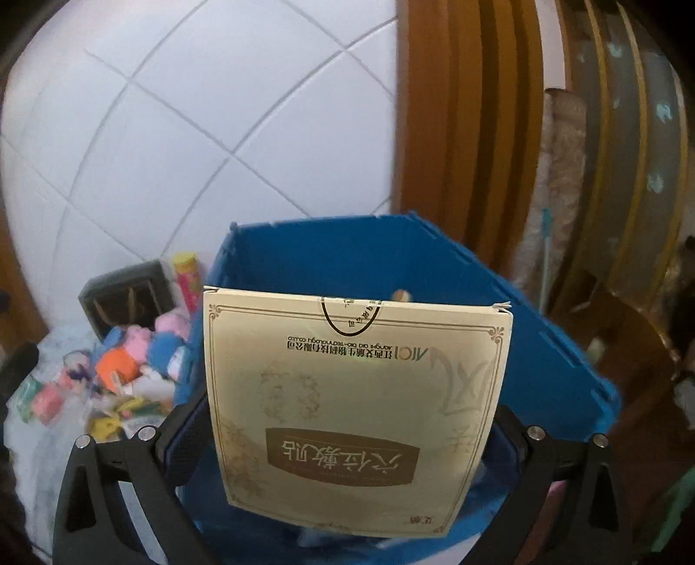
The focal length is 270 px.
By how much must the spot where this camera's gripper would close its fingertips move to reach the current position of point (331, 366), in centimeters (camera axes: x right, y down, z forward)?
(-0.4, -1.6, -5.0)

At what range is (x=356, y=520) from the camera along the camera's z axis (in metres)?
0.078

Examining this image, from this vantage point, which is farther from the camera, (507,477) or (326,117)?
(326,117)

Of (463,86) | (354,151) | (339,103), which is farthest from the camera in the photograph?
(354,151)

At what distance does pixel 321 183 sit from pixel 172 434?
0.742 m

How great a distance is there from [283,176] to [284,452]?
72.6cm

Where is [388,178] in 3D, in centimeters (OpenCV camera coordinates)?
(13.9, -35.5, 74.3)

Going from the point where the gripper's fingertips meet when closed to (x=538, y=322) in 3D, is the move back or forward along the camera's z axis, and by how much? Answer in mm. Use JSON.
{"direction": "forward", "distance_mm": 139}

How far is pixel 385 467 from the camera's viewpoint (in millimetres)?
77

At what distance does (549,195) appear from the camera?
0.729 metres

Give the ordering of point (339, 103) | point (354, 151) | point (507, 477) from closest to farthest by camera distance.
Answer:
point (507, 477), point (339, 103), point (354, 151)

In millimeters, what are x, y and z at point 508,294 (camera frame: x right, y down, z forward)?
(230, -4, 319)

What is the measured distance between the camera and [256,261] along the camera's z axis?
58.2cm

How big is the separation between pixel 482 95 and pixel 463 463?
82.1 cm

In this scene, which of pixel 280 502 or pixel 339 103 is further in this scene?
pixel 339 103

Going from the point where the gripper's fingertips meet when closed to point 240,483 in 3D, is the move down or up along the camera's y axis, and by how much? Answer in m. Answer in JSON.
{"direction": "down", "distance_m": 0.040}

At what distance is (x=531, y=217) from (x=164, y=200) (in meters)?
1.200

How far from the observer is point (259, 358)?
0.083 m

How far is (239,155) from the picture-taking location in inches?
24.24

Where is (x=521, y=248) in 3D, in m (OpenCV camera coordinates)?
(0.663, -0.178, 0.817)

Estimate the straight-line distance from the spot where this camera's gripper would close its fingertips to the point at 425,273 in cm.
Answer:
47.1

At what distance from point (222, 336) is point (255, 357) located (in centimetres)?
1.4

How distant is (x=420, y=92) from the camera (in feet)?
1.698

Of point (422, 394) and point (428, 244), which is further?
point (428, 244)

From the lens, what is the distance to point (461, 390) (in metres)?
0.073

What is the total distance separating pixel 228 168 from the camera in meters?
0.627

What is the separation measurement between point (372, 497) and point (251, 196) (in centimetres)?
75.4
